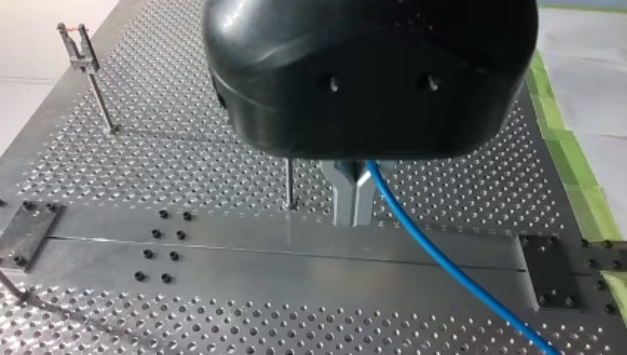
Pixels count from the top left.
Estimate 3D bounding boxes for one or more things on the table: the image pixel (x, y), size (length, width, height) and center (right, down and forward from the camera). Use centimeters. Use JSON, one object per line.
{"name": "thin metal rod", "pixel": [290, 201], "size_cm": [1.7, 1.2, 6.5], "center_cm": [-3.0, 1.1, 57.1]}

